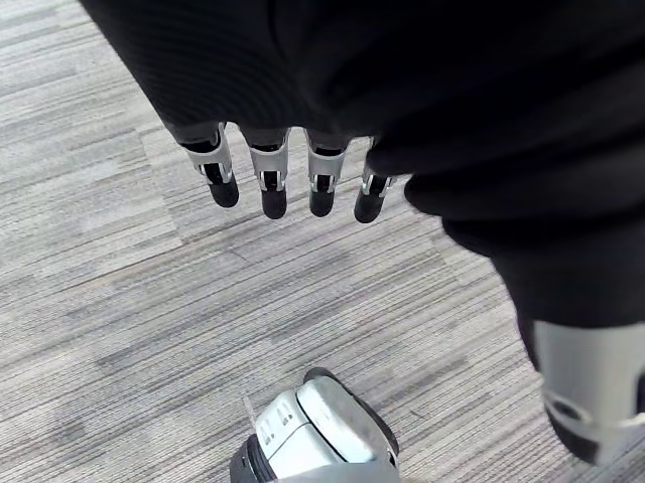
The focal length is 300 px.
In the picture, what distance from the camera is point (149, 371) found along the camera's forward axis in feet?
1.69

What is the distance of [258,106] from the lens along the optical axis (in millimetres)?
72

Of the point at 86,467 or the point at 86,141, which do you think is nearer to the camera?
the point at 86,467

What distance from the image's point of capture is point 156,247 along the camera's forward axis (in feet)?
1.93

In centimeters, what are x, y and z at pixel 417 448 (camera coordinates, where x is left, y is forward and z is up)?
(-14.8, 50.8, -32.8)

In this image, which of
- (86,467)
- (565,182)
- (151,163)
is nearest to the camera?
(565,182)

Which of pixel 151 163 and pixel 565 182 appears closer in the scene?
pixel 565 182

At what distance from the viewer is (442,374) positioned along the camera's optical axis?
1.814ft

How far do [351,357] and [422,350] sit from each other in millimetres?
136

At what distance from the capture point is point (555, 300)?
0.08m

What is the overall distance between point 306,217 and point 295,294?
165 mm

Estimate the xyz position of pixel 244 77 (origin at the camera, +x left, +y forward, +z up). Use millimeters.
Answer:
(18, 63, 36)

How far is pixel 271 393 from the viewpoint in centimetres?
52.2

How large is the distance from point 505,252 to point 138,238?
26.28 inches

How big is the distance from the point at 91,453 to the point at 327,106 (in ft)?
2.13

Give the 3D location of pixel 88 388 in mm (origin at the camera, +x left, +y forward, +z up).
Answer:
(397, 499, -224)

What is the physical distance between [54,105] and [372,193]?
0.85m

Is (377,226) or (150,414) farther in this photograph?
(377,226)

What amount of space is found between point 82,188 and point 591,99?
0.80 m

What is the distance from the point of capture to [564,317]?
0.274ft

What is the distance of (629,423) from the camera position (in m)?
0.10

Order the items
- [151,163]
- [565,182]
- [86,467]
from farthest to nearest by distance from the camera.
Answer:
[151,163], [86,467], [565,182]

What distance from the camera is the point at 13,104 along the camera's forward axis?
0.66 metres
